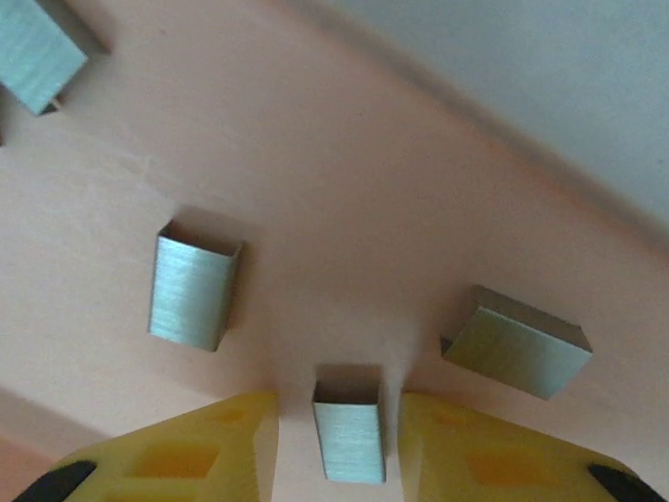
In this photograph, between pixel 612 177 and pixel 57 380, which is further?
pixel 57 380

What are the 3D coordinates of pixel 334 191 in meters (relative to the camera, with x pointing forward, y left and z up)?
(0.070, 0.000, 0.009)

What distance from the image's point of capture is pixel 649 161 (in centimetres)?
6.5

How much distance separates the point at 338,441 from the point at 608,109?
2.85 inches

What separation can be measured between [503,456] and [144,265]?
66 mm

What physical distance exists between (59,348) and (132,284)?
0.026 meters

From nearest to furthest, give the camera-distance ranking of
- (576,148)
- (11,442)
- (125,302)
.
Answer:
(576,148) < (125,302) < (11,442)

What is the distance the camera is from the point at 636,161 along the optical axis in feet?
0.213

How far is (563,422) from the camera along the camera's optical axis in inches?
3.46

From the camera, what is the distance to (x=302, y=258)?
7.6 cm

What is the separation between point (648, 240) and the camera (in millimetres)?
68

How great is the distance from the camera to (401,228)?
7.1 centimetres

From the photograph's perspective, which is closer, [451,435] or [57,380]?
[451,435]

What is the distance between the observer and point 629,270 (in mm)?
71

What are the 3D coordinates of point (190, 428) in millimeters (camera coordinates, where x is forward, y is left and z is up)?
(73, 23, -28)

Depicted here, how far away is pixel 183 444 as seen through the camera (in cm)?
7.0

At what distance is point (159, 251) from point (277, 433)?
0.044 metres
